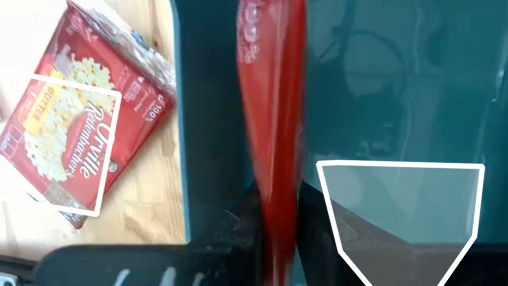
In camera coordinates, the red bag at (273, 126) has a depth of seven centimetres.
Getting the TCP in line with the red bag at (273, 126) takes one centimetre to the left and four centimetres up.
